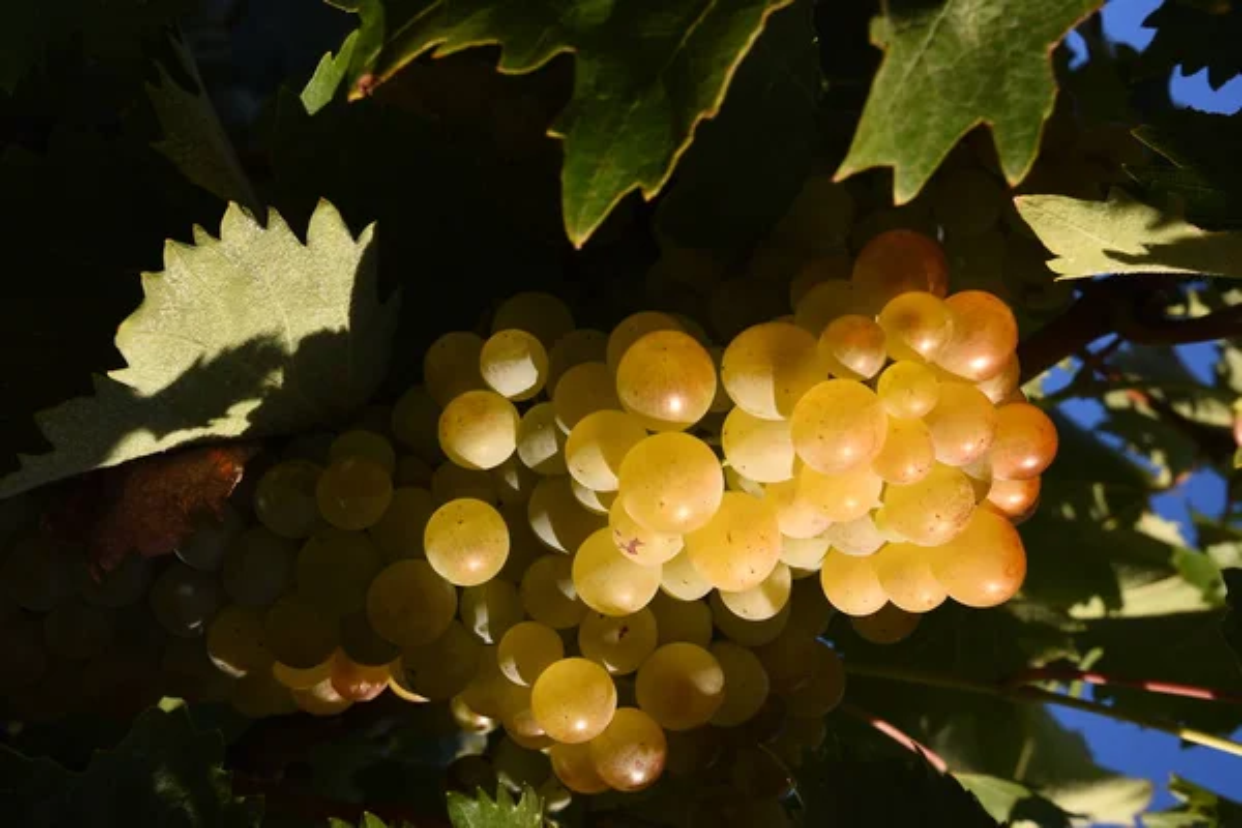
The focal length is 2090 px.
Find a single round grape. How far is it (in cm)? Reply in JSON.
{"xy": [671, 483], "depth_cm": 31.6}
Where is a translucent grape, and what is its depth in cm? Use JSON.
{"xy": [737, 543], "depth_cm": 32.2}
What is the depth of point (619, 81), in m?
0.31
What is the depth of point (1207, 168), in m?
0.34
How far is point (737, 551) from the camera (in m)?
0.32
